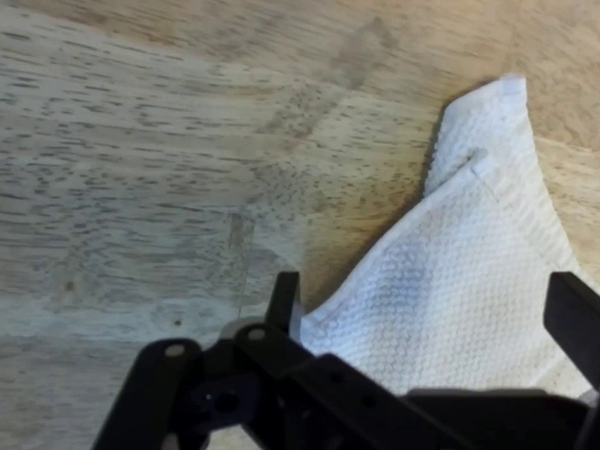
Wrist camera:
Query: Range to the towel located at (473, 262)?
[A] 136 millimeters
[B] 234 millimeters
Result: [B] 234 millimeters
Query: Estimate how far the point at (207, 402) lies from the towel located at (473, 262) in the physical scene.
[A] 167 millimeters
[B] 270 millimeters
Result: [A] 167 millimeters
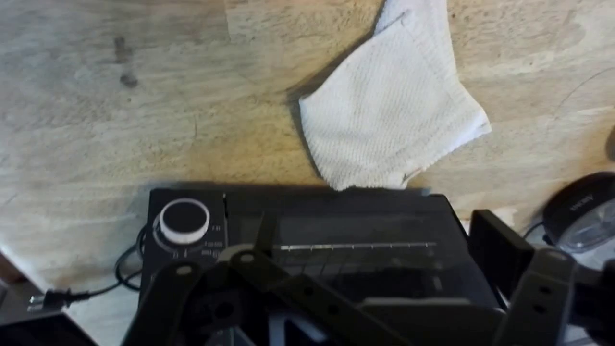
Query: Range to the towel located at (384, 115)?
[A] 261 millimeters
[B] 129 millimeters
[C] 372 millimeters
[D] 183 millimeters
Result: [C] 372 millimeters
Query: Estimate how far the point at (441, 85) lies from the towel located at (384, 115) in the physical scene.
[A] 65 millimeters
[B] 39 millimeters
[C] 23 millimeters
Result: [A] 65 millimeters
